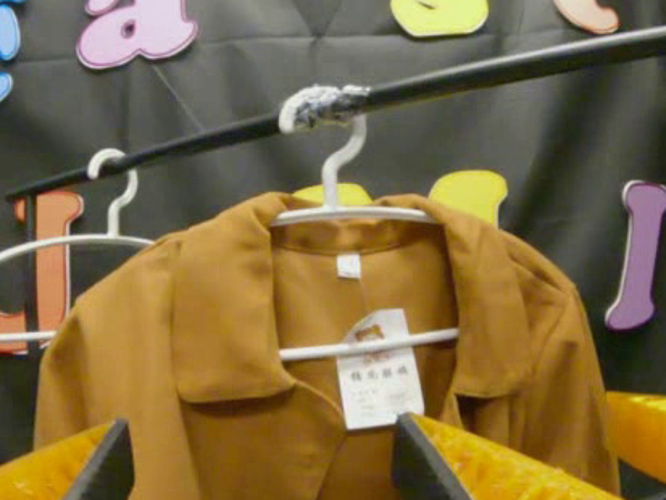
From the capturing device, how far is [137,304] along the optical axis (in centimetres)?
27.5

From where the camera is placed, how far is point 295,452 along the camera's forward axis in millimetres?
302

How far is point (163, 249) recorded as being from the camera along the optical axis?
290 mm

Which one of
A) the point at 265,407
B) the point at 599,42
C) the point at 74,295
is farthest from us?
the point at 74,295

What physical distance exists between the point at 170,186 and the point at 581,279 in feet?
2.167

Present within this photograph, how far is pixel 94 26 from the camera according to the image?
0.737m

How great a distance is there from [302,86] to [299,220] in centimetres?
51.5

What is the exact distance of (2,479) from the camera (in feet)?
0.327

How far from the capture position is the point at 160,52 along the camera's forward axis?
74.2 centimetres

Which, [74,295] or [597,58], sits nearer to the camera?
[597,58]

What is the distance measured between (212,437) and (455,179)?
22.71 inches

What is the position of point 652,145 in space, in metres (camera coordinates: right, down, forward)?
(0.553, -0.183, 0.746)

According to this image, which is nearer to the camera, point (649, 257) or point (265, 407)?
point (265, 407)

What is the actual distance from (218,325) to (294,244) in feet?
0.254

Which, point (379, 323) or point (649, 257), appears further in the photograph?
point (649, 257)

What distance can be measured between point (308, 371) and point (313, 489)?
0.297ft

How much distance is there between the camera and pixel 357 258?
33.5 cm

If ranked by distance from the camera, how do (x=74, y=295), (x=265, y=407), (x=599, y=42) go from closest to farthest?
(x=599, y=42), (x=265, y=407), (x=74, y=295)

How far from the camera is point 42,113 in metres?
0.721

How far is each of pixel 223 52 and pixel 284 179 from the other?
261 millimetres

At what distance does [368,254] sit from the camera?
33.7 cm

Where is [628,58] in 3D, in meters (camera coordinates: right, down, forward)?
(0.163, -0.110, 0.227)

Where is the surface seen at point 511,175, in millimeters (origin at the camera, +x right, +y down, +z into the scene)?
(280, -126, 760)
